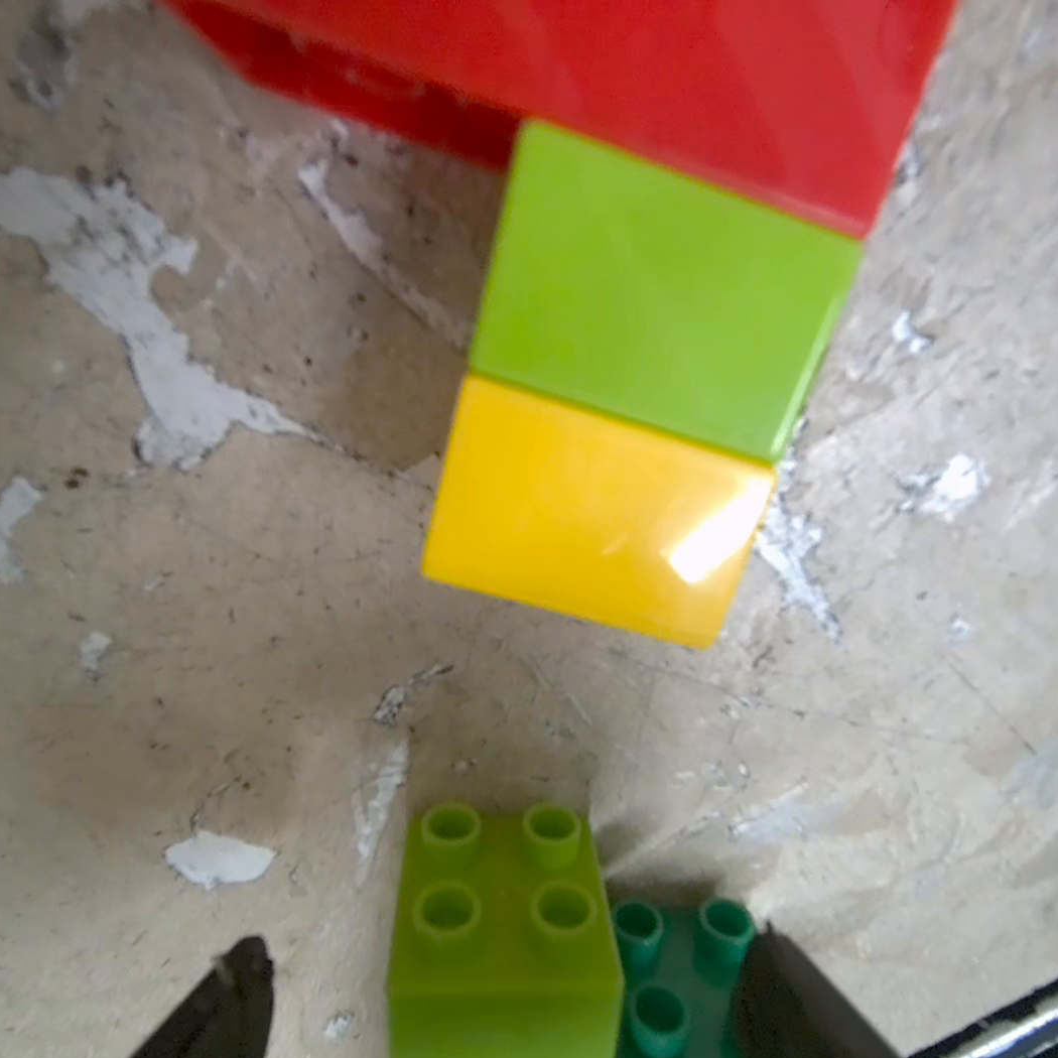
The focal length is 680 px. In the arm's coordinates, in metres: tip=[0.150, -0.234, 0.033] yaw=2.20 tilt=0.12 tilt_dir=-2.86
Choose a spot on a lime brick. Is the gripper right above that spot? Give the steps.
Lime brick: at (502, 1005)
Going straight down, the gripper lands at: (521, 977)
Error right in the image ≈ -0.002 m
Error up in the image ≈ 0.002 m
Image right, in the arm's axes = (cos(yaw), sin(yaw)) = (cos(2.20), sin(2.20)) = (-0.589, 0.808)
Image up, in the arm's axes = (-sin(yaw), cos(yaw)) = (-0.808, -0.589)
Move = error right · image right + error up · image up = -0.002 · (-0.589, 0.808) + 0.002 · (-0.808, -0.589) = (0.000, -0.003) m
Goal = tip + move = (0.150, -0.234) + (0.000, -0.003) = (0.150, -0.237) m
Length of the move = √(0.000² + (-0.003)²) = 0.003 m
Lined up (within 0.02 m)? 0.003 < 0.02, so yes
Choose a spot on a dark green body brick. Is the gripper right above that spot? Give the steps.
Dark green body brick: at (680, 974)
Going straight down, the gripper lands at: (521, 977)
Error right in the image ≈ 0.027 m
Error up in the image ≈ -0.014 m
Image right, in the arm's axes = (cos(yaw), sin(yaw)) = (cos(2.20), sin(2.20)) = (-0.589, 0.808)
Image up, in the arm's axes = (-sin(yaw), cos(yaw)) = (-0.808, -0.589)
Move = error right · image right + error up · image up = 0.027 · (-0.589, 0.808) + (-0.014) · (-0.808, -0.589) = (-0.005, 0.030) m
Goal = tip + move = (0.150, -0.234) + (-0.005, 0.030) = (0.145, -0.204) m
Length of the move = √((-0.005)² + 0.030²) = 0.030 m
Lined up (within 0.02 m)? 0.030 ≥ 0.02, so no
